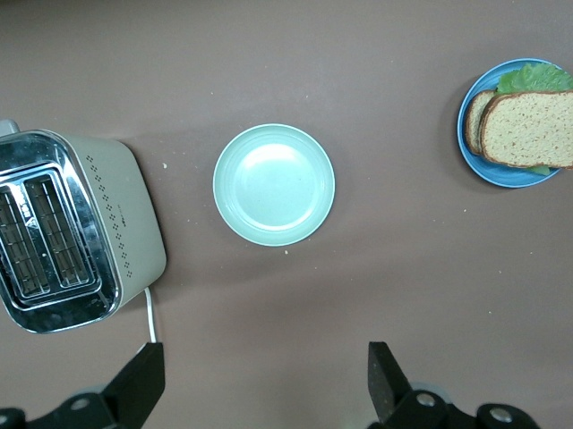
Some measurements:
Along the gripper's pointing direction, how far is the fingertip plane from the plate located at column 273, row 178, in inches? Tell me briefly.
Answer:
The plate located at column 273, row 178 is 16.8 inches ahead.
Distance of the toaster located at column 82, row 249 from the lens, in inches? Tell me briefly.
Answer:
16.7 inches.
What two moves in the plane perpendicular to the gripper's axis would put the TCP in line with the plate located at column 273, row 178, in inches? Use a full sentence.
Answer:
It's 0.7 inches left and 3.6 inches up in the gripper's frame.
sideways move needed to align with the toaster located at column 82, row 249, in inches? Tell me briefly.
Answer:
Estimate: 9.6 inches left.
